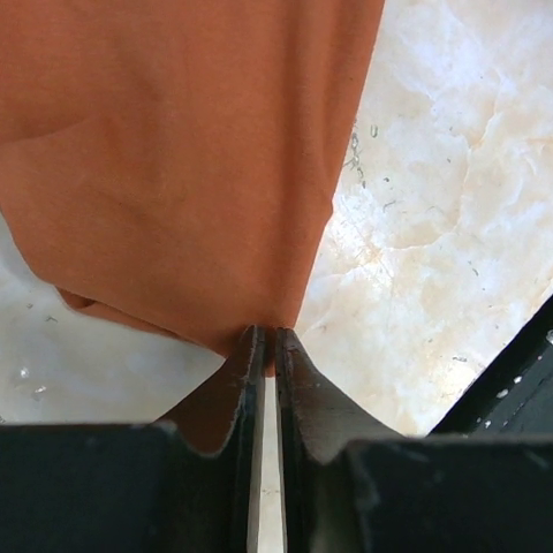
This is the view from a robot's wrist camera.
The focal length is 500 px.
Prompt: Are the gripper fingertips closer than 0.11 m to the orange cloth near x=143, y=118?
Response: Yes

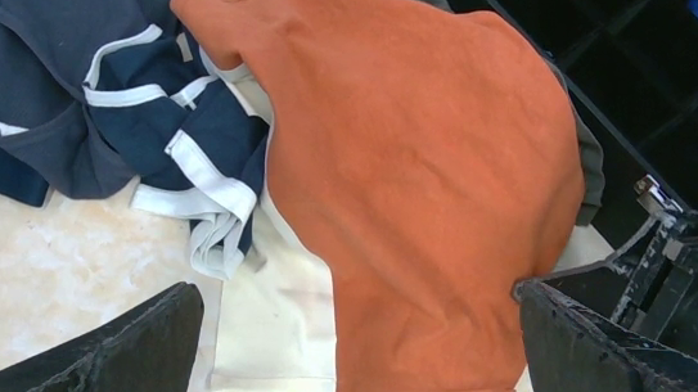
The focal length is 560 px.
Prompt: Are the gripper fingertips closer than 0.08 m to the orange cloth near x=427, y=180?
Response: No

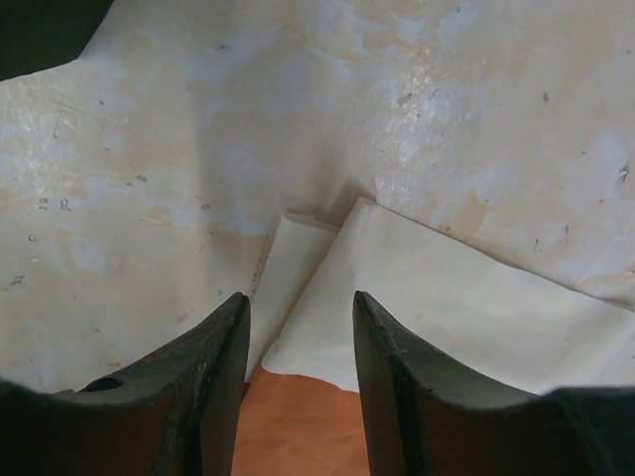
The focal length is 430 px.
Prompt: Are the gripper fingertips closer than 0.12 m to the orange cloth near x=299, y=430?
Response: Yes

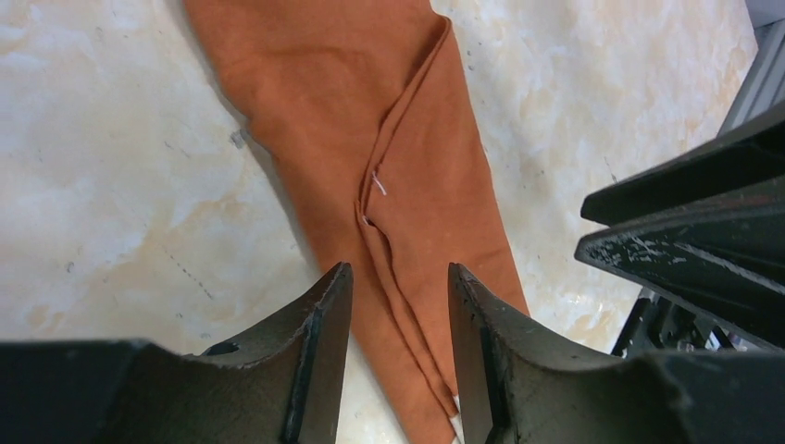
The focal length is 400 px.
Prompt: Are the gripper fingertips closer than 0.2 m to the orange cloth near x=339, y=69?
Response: Yes

